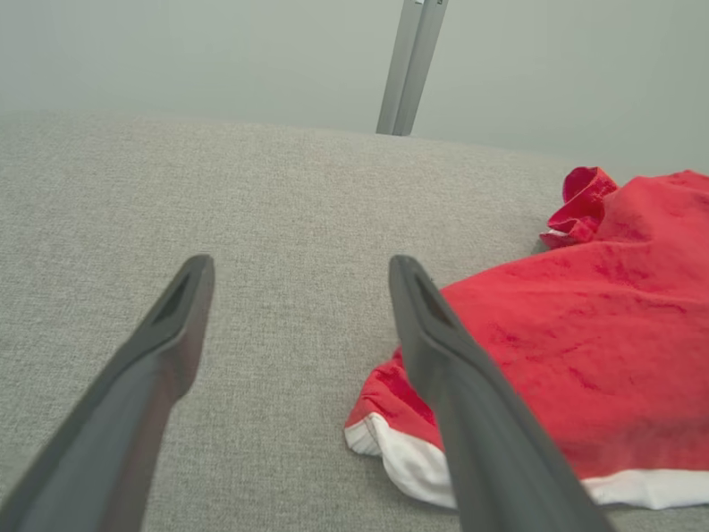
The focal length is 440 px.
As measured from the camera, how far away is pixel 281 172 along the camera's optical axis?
359 millimetres

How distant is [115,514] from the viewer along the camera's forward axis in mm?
58

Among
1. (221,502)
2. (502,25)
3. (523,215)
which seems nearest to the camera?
(221,502)

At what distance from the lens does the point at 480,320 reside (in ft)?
0.677

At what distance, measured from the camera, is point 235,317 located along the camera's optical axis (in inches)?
9.14

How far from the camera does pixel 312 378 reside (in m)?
0.217

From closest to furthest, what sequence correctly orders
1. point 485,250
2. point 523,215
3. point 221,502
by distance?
point 221,502 → point 485,250 → point 523,215

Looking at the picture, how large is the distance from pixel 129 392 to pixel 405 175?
35.1 centimetres

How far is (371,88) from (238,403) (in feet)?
2.239

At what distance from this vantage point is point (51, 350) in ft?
0.643

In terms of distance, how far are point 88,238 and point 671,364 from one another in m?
0.311

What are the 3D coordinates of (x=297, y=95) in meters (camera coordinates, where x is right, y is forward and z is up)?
(-0.099, 0.746, 0.301)

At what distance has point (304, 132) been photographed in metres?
0.450

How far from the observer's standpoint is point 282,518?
174 mm

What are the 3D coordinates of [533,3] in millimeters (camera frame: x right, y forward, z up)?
(287, 720, 425)

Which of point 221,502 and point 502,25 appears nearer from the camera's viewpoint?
point 221,502

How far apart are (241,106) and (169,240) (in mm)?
555

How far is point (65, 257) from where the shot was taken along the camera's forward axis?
0.240 meters

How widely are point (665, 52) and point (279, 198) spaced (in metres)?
0.827

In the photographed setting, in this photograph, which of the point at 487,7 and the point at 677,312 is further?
the point at 487,7

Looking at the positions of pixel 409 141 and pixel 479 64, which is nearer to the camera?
pixel 409 141

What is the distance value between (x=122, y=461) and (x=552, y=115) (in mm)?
939

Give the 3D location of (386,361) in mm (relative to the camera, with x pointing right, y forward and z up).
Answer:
(16, 233, -49)
